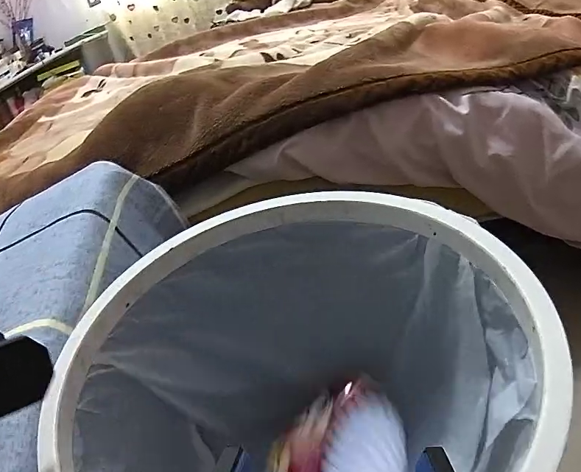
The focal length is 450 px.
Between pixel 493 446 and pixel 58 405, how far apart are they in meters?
0.207

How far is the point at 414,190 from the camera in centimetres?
63.6

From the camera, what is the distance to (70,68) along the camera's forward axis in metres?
2.221

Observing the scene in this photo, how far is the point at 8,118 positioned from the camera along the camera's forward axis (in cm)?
228.8

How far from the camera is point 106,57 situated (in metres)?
2.424

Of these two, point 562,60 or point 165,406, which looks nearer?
point 165,406

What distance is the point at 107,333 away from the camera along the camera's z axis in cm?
23.7

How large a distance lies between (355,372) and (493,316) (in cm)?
11.2

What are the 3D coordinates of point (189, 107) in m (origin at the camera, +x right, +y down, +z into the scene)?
(-0.146, -0.192, 0.634)

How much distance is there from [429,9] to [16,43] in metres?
2.392

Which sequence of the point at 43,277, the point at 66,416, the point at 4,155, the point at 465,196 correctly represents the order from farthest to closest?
the point at 4,155, the point at 465,196, the point at 43,277, the point at 66,416

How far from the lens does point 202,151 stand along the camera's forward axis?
0.606 meters

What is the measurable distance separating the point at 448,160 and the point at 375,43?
262 mm

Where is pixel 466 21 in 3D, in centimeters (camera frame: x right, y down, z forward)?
(31.3, -42.8, 75.4)

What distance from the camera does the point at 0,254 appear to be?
38.1 cm

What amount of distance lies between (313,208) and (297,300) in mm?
60

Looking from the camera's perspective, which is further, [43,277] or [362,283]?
[43,277]

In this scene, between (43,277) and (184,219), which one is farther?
(184,219)

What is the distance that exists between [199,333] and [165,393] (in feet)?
0.145

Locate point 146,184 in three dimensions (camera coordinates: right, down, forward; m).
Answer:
(-0.173, -0.068, 0.529)

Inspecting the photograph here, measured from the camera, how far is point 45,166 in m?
0.664

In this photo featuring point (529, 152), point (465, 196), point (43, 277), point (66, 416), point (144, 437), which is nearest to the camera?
point (66, 416)

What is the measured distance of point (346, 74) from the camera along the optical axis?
60.6cm
